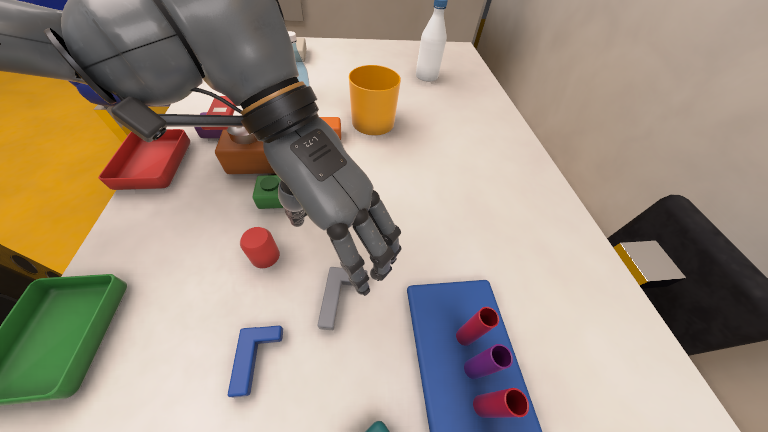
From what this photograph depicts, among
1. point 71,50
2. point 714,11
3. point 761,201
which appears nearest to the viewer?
point 71,50

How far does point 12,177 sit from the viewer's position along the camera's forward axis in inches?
56.53

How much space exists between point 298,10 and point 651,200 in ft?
6.304

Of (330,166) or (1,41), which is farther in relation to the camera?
(1,41)

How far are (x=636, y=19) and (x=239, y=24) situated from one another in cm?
167.2

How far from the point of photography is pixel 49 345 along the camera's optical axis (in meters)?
0.337

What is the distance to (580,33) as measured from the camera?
142.8 centimetres

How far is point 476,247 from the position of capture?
0.467 m

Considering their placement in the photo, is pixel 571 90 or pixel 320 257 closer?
pixel 320 257

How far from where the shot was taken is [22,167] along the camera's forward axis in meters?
1.481

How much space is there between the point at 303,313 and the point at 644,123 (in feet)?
4.969

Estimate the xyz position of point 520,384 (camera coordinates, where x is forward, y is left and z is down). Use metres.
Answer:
(0.336, -0.168, 0.207)

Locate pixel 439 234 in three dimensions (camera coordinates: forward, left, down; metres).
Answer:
(0.478, -0.097, 0.032)

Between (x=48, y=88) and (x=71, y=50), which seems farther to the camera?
(x=48, y=88)

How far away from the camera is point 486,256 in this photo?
45.8 cm

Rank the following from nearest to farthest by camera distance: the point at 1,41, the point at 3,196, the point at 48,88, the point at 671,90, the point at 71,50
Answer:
the point at 71,50, the point at 1,41, the point at 671,90, the point at 3,196, the point at 48,88

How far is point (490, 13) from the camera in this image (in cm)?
229.0

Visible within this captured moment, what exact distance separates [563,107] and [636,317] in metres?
1.532

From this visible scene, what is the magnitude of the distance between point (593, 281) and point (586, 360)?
13.3 centimetres

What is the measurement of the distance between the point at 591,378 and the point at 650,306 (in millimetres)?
173

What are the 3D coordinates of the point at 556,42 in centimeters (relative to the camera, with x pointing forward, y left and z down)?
(159.3, -100.8, -101.4)

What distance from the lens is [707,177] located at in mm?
947

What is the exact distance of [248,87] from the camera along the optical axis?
0.655ft
